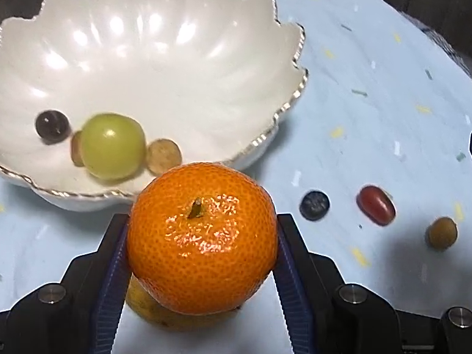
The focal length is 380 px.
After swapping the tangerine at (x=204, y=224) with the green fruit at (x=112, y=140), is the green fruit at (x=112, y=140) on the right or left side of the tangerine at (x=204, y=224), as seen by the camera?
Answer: right
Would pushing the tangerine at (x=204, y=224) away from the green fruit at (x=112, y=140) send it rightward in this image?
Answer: yes
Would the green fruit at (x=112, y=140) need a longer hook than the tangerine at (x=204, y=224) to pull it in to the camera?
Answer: yes
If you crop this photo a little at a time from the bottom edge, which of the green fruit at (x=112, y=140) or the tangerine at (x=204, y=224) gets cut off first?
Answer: the tangerine
